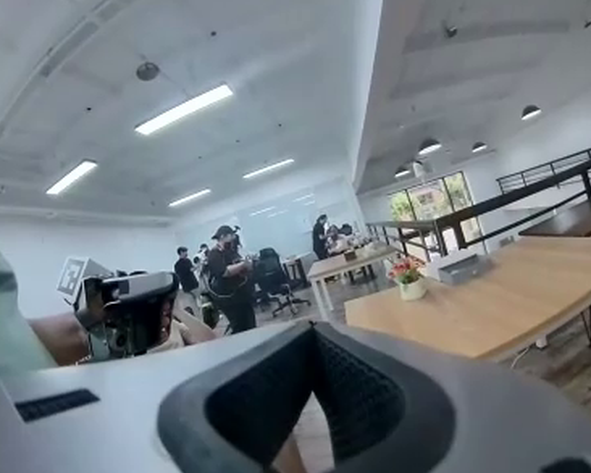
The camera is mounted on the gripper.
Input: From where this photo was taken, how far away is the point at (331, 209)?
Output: about 6.07 m
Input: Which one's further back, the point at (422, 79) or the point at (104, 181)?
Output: the point at (104, 181)
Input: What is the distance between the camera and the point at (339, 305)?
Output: about 3.72 m
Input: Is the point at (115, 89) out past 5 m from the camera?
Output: no
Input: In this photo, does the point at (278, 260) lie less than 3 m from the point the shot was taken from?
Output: no
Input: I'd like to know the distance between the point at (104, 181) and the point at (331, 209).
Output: about 5.57 m
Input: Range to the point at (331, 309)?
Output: about 3.60 m
